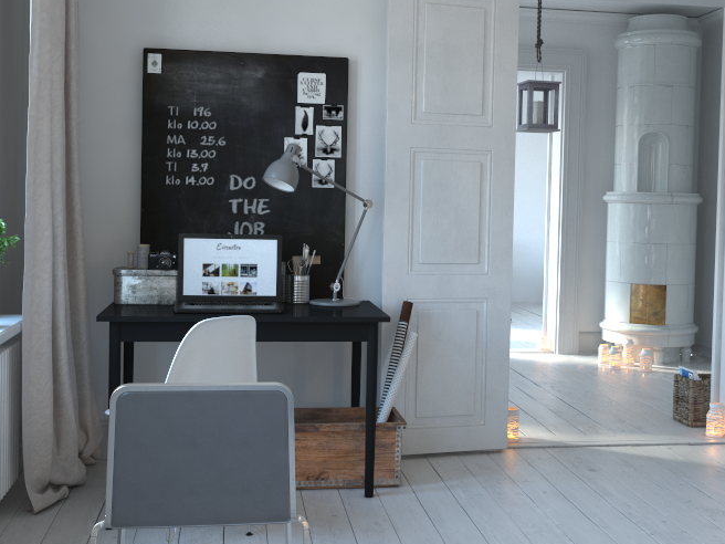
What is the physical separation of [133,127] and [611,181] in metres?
4.68

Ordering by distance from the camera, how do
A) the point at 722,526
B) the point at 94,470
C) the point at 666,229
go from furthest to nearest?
the point at 666,229 → the point at 94,470 → the point at 722,526

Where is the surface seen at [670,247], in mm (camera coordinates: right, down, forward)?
(2386, -192, 7498)

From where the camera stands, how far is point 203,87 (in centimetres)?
456

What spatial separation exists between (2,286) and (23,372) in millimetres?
642

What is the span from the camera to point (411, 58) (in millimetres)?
4573

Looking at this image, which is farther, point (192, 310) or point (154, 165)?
point (154, 165)

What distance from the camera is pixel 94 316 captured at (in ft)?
15.2

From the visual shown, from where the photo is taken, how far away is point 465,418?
4.80 meters

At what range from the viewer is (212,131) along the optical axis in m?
4.58

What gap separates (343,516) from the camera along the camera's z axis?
3863 mm

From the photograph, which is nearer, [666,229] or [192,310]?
[192,310]

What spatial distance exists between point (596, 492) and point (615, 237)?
3.83m

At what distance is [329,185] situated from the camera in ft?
15.3

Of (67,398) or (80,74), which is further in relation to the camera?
(80,74)

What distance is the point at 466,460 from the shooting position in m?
4.72

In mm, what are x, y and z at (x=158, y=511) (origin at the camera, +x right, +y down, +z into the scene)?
(-489, 574, 2405)

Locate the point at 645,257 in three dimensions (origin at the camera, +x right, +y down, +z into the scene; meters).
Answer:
(2.20, -0.12, 7.53)

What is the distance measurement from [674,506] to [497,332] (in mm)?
1199

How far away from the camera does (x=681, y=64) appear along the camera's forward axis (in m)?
7.47

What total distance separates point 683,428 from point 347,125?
256cm

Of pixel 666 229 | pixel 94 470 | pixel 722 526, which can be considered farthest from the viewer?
pixel 666 229

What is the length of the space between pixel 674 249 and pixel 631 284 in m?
0.43
